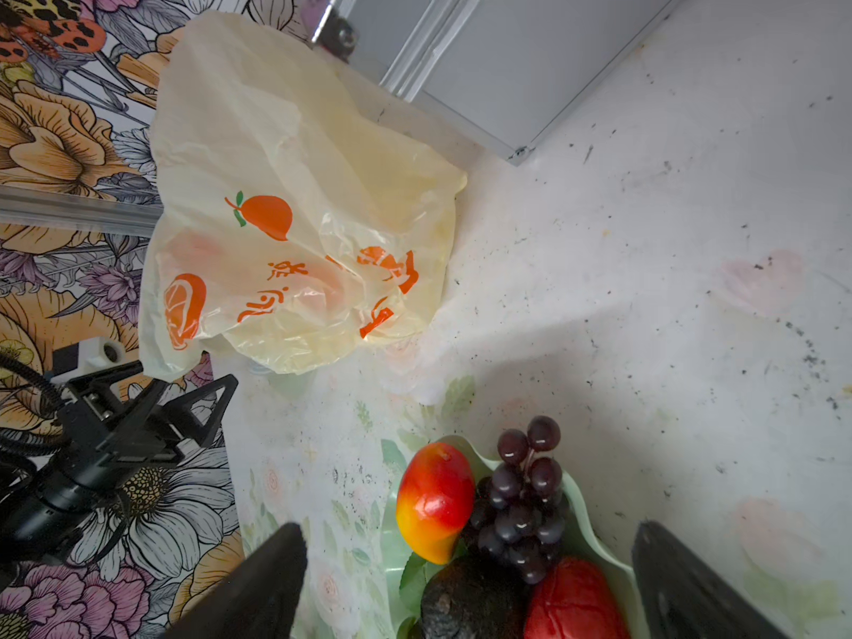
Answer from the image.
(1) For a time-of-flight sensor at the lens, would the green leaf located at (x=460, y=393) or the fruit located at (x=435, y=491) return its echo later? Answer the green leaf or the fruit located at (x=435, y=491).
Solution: the green leaf
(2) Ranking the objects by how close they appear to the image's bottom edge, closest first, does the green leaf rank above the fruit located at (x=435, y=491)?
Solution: no
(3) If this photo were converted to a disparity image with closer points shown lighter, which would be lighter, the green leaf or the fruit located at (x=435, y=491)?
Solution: the fruit
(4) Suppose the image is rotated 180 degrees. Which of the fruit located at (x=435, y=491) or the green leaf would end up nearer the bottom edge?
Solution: the green leaf
